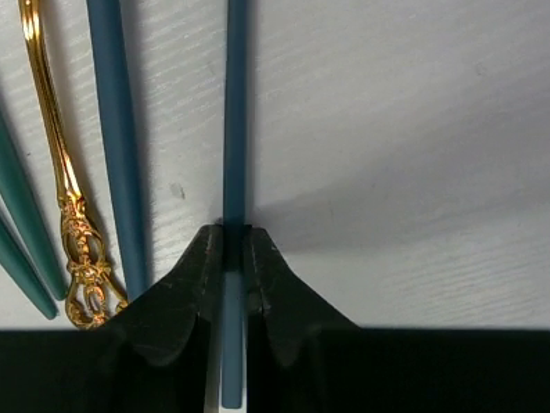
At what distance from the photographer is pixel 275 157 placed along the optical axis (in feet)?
0.46

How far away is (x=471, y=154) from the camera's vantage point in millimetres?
137

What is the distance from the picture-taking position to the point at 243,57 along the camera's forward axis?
0.13 m

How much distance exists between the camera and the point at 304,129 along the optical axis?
0.446 ft

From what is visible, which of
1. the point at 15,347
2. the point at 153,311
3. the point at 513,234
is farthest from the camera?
the point at 513,234

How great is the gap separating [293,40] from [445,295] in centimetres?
8.2

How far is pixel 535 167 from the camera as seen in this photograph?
5.44 inches

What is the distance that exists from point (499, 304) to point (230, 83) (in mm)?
95

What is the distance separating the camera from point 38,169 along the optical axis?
14.3 centimetres

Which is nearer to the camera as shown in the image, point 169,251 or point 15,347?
point 15,347

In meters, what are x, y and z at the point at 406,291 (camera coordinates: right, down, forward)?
(0.036, 0.023, 0.156)

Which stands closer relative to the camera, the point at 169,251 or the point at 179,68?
the point at 179,68

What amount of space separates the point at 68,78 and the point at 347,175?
0.244 ft

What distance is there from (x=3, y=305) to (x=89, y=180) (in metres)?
0.06

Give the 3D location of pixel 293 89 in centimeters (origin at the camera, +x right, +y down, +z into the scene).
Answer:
(0.4, -2.8, 13.1)

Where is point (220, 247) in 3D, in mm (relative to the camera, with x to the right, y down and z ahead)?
(-13, 10, 136)

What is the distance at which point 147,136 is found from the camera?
0.14 metres

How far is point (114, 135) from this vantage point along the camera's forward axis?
5.29 inches

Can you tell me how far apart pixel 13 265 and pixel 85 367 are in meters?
0.13

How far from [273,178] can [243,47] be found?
3.5 cm

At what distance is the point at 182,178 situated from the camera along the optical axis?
143 mm

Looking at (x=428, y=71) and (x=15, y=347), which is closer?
(x=15, y=347)

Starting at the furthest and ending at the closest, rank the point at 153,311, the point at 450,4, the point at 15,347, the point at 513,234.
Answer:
the point at 513,234 → the point at 450,4 → the point at 153,311 → the point at 15,347
